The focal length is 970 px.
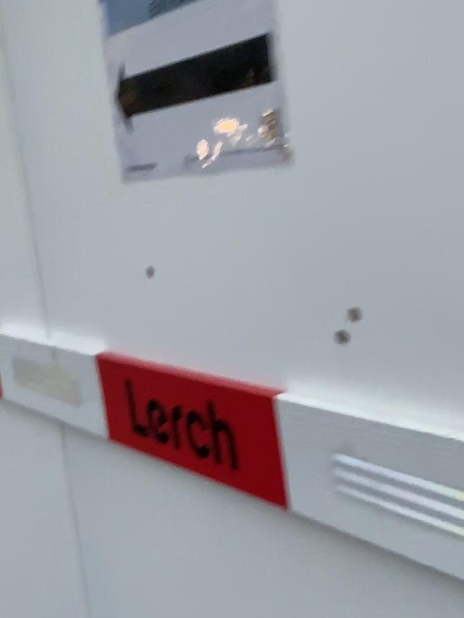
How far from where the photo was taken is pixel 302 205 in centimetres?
107

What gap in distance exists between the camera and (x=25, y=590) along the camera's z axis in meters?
2.25

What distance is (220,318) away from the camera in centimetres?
127

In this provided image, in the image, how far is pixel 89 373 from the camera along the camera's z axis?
165cm

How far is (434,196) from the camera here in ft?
2.98

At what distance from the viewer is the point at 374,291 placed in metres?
1.00

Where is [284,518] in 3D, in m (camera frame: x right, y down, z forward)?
(0.07, 0.26, 1.22)

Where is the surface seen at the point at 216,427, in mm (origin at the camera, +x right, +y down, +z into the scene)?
(-21, 160, 1320)

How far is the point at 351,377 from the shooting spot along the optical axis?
42.0 inches

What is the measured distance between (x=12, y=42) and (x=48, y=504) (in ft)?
3.09

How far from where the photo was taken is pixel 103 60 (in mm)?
1397

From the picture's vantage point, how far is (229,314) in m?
1.25

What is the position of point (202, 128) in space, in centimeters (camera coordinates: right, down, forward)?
(-4, -23, 123)
